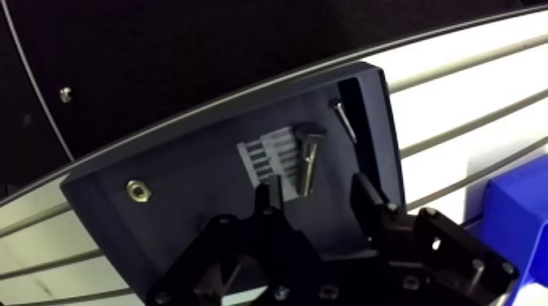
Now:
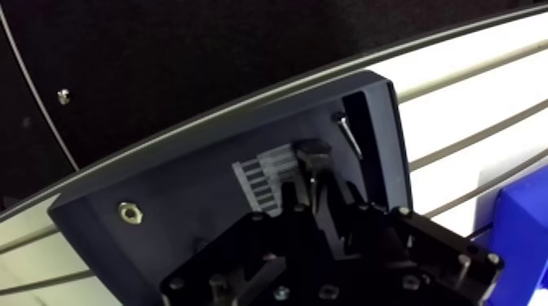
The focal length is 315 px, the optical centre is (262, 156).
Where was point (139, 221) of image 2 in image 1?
[146, 200]
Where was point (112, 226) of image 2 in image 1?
[120, 205]
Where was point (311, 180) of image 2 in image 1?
[307, 159]
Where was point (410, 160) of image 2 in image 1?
[401, 147]
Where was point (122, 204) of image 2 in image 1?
[131, 182]
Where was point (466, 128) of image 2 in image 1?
[454, 119]
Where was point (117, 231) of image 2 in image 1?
[124, 210]
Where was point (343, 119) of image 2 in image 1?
[339, 104]
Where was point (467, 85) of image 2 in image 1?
[455, 78]
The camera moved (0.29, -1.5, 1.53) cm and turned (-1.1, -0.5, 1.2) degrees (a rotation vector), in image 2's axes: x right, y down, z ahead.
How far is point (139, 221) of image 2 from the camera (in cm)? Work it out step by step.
Match in image 1: (146, 200)
Lens distortion: too large to triangulate
Depth ≈ 18.8 cm
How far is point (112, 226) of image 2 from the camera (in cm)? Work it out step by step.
Match in image 1: (120, 205)
Lens distortion: too large to triangulate
Depth ≈ 19.3 cm
